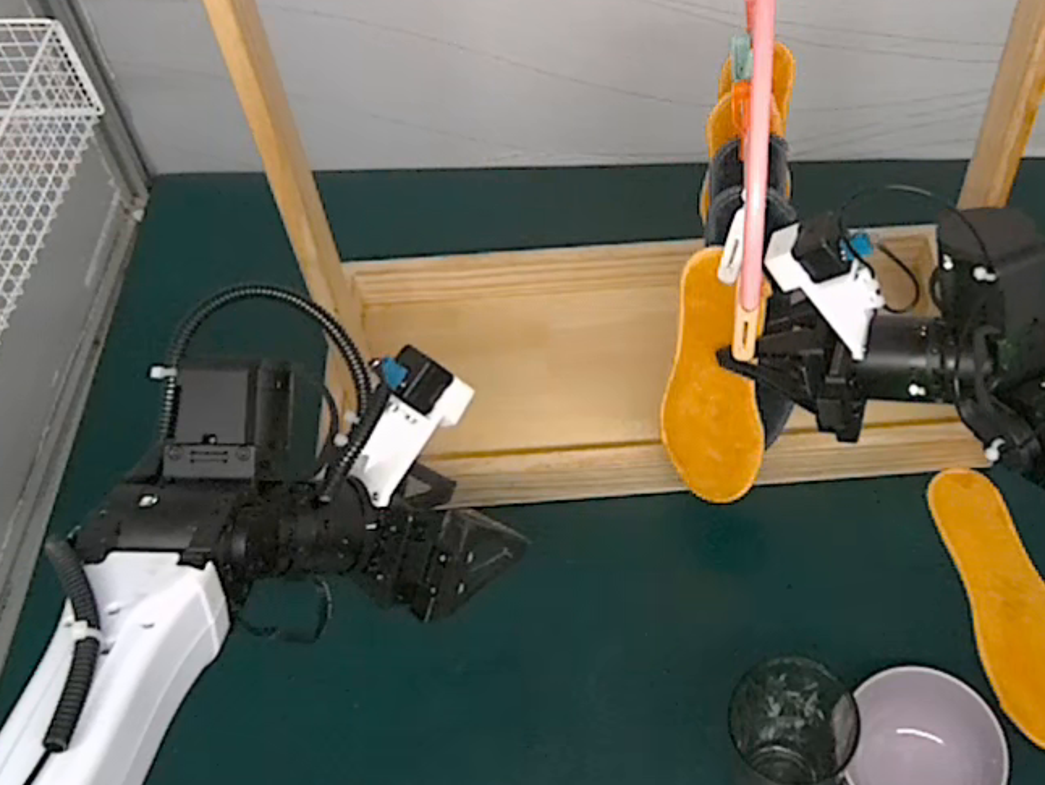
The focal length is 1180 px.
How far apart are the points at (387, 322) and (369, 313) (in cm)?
2.1
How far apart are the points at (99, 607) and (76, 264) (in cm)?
75.3
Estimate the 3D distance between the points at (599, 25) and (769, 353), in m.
0.462
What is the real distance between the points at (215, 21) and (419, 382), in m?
0.248
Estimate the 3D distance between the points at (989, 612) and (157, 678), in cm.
63.7
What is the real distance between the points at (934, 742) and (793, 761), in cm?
10.2
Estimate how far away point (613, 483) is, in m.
0.976
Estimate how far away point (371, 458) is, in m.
0.721
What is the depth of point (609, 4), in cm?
111.4
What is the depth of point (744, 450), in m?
0.876
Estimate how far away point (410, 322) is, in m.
1.093
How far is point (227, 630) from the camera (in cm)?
58.9
